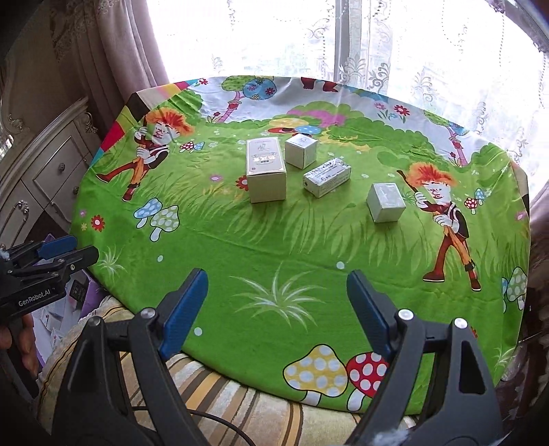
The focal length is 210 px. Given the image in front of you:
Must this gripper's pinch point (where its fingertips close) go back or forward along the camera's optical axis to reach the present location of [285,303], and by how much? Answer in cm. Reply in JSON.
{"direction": "forward", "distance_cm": 8.2}

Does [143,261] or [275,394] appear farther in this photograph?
[143,261]

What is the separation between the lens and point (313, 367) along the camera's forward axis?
0.17 meters

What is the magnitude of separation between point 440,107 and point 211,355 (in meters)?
0.72

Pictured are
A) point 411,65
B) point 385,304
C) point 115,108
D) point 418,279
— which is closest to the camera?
point 385,304

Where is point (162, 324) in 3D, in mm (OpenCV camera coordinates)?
(-45, 43, 65)

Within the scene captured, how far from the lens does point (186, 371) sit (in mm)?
143

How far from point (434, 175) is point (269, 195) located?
327 millimetres

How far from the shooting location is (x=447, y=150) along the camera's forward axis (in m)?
0.36

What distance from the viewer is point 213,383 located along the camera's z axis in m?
0.14

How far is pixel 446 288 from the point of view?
196mm

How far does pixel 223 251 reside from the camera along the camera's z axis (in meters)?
0.26

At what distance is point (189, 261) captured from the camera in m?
0.24

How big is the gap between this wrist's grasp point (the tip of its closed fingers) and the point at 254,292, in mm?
108

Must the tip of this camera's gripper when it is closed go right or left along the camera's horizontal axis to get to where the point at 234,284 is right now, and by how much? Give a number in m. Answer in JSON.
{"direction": "left", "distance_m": 0.051}

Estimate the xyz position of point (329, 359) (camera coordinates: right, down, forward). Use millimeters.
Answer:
(51, 146, 170)

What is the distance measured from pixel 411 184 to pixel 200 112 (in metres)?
0.53

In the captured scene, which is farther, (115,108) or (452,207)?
(115,108)

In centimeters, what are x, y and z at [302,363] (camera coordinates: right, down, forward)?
(2.4, 14.9, 16.9)

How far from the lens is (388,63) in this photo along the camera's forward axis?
396mm

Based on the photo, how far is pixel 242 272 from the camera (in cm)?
23.6

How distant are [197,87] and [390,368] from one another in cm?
69.4

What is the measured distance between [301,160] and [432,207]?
0.23 meters

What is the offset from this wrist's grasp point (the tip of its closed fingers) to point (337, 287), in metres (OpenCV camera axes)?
(0.065, 0.046, 0.089)

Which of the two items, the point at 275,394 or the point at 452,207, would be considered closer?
the point at 275,394

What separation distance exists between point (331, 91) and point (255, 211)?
0.41 meters

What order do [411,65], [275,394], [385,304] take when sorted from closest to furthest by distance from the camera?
[385,304], [275,394], [411,65]
